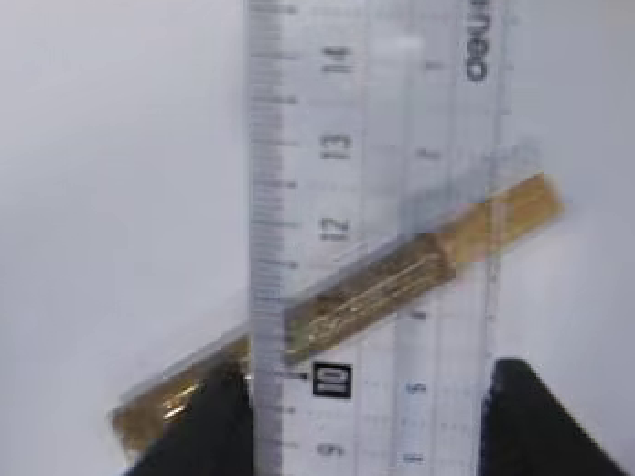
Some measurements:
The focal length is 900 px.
For the log: distance between the white table at x=4, y=68 and the spot at pixel x=107, y=54, in inches? I'd say 1.1 inches.
Depth comparison between the gold glitter glue pen at x=341, y=297 and the white table at x=4, y=68: which is farther? I think the white table.
Let me know whether the spot at pixel x=107, y=54 is farther from the camera than 6.4 inches. Yes
From the camera's point of view, which is nearer: the spot at pixel x=238, y=185 or the spot at pixel x=277, y=264? The spot at pixel x=277, y=264 is in front.
Depth of the spot at pixel x=75, y=361 from the viewer, in inches? Around 9.9 inches.
Estimate depth: the spot at pixel x=394, y=310. In inches, please. That's 4.2 inches.
Estimate the real-world distance between the gold glitter glue pen at x=341, y=297 and the spot at pixel x=238, y=185. In inches, please. 5.4 inches or so.
